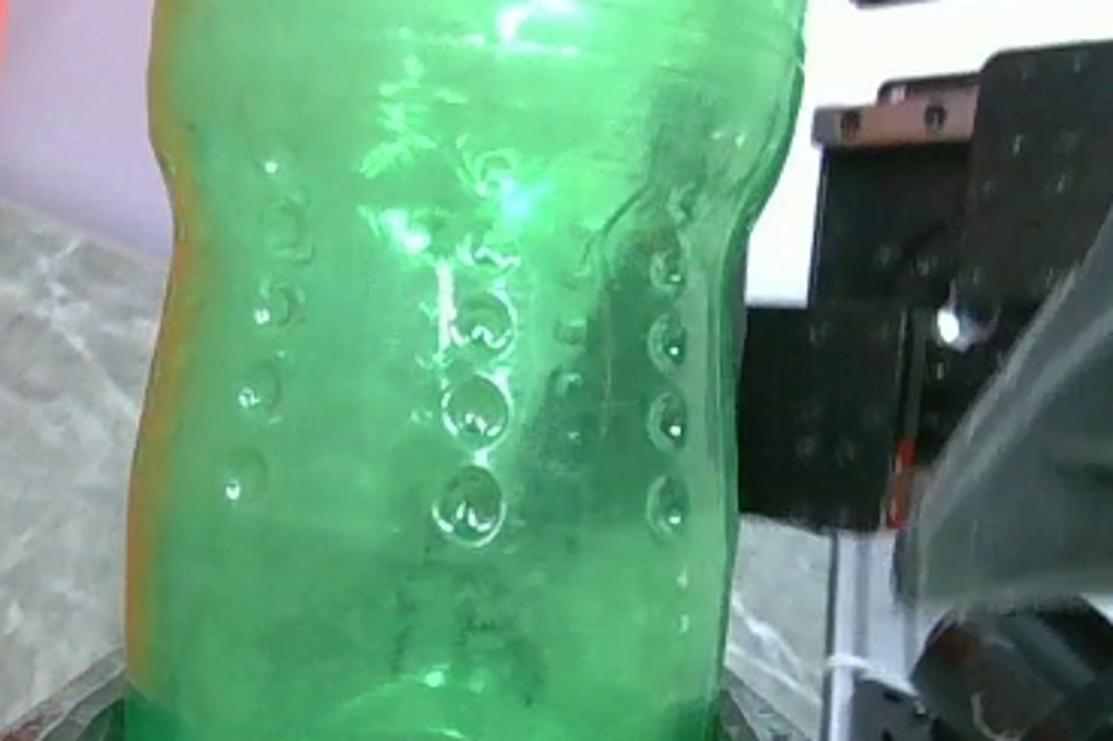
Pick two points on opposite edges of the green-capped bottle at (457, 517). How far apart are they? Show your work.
Real size ≈ 5.5 cm
Endpoints: (135, 503), (733, 530)
Size in the image = √((733 − 135)² + (530 − 503)²) = 599 px
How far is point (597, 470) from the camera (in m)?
0.112
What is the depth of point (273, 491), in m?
0.109
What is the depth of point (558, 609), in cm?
11.1
